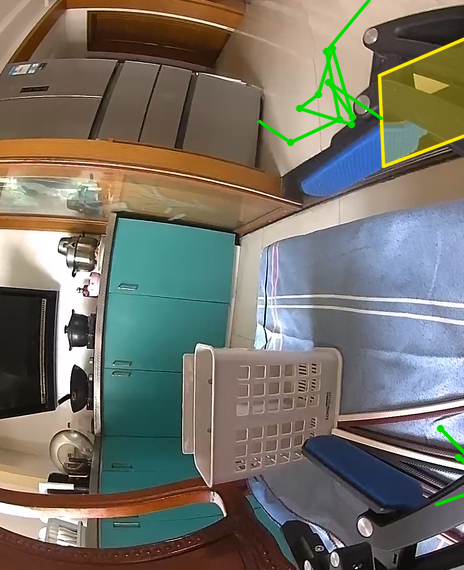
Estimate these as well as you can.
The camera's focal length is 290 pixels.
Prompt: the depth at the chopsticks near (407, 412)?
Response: The chopsticks near (407, 412) sits about 20.7 cm away.

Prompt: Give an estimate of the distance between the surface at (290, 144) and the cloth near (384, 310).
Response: The distance is about 135.2 cm.

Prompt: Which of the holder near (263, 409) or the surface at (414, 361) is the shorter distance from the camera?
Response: The surface at (414, 361).

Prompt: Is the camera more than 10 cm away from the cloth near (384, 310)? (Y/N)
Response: Y

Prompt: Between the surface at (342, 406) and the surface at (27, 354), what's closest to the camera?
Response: The surface at (342, 406) is nearer the lens.

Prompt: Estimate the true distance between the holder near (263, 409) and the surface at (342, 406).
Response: ~10.3 cm

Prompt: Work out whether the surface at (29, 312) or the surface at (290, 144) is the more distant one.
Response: It would be the surface at (29, 312).

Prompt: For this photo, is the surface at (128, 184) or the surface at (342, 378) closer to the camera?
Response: Pretty sure it's the surface at (342, 378).

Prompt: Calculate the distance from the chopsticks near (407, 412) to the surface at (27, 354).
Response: roughly 211.6 cm

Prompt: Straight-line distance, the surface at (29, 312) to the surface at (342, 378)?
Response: Estimated: 199.8 cm.

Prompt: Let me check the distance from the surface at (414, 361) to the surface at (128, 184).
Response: Close to 118.9 cm.

